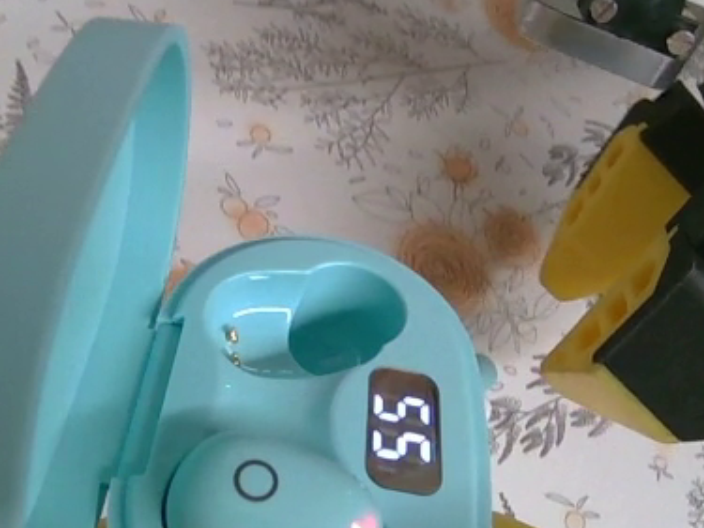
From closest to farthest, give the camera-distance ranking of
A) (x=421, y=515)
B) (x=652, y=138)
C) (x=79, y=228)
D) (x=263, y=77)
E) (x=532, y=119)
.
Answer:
1. (x=79, y=228)
2. (x=421, y=515)
3. (x=652, y=138)
4. (x=263, y=77)
5. (x=532, y=119)

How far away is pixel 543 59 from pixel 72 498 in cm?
36.7

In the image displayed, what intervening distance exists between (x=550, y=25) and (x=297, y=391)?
5.14 inches

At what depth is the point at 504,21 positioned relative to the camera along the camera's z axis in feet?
1.28

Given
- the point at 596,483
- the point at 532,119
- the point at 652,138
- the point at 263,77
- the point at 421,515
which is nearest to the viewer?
the point at 421,515

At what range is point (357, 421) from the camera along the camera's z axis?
0.263ft

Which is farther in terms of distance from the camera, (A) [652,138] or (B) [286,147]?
(B) [286,147]

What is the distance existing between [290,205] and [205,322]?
0.637 feet

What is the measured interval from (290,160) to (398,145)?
5.3 cm

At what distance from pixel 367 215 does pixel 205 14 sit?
0.11 meters

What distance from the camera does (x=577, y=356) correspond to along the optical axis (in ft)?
0.69

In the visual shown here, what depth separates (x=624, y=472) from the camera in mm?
284

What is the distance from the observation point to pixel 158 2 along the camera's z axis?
298mm

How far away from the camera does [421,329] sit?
9.1 cm

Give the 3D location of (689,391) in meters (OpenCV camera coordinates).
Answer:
(0.086, 0.033, 0.194)

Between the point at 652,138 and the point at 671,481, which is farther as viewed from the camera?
the point at 671,481

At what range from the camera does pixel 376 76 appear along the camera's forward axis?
33.1 cm

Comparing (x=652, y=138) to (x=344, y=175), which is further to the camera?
(x=344, y=175)

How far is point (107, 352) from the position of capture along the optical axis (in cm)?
8.0

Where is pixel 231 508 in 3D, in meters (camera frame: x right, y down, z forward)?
(-0.011, 0.022, 0.065)

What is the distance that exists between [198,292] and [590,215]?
7.68 inches

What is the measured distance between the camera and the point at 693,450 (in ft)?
1.00

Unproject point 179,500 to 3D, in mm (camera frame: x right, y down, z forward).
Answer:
(-16, 22, 67)
